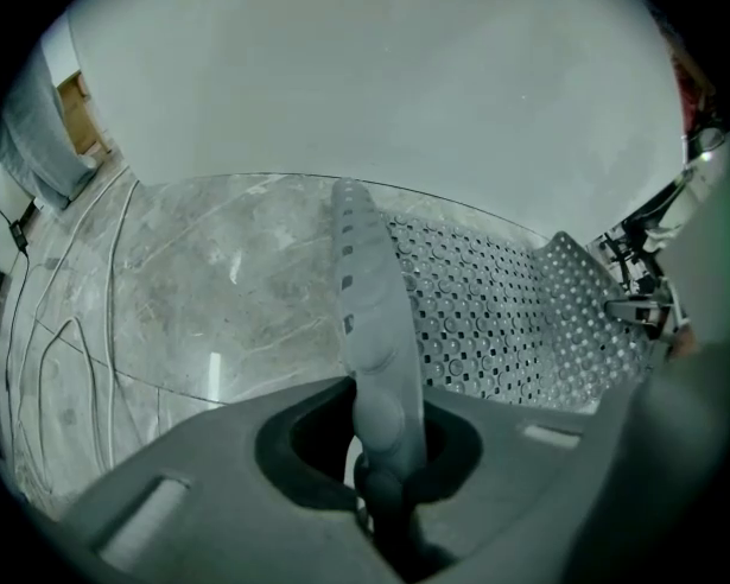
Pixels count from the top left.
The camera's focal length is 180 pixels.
Operator: Could you estimate how far the point at x=223, y=402 is from the camera?
Robot: 14.3 centimetres
Operator: I want to know how far the point at x=419, y=285 is from the camera.
Robot: 23.2 centimetres
Operator: What's the camera depth reading for the point at x=273, y=331?
Robot: 18.1 centimetres
Operator: the point at x=501, y=245 or the point at x=289, y=219 nearer to camera
Robot: the point at x=289, y=219
Operator: Quick one: depth of the point at x=506, y=386?
Robot: 20.5 centimetres
Operator: What's the depth to the point at x=281, y=209?
Robot: 23.9 centimetres
